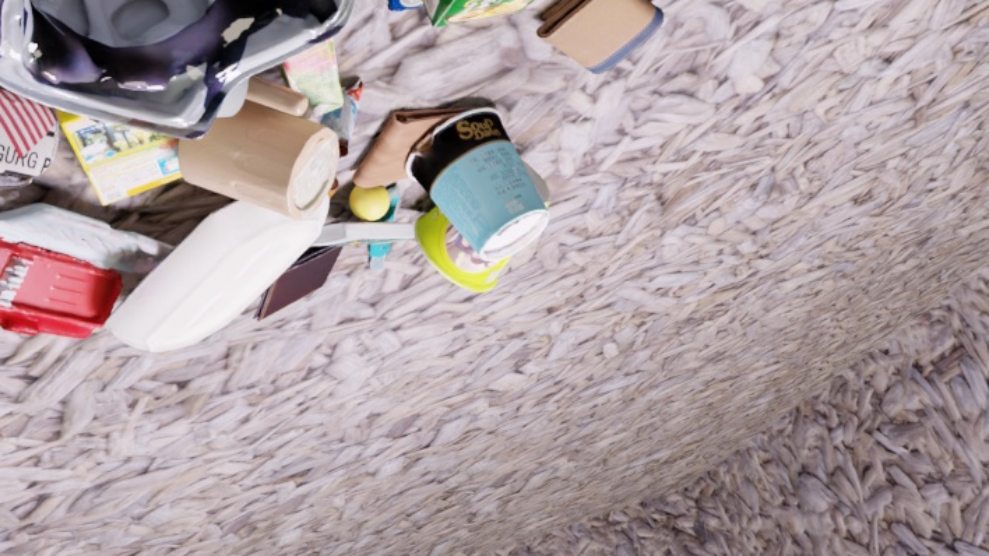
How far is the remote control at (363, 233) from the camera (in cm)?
130.2
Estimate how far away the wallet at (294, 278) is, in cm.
136.4
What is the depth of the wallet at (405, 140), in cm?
125.7
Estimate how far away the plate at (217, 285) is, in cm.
120.8
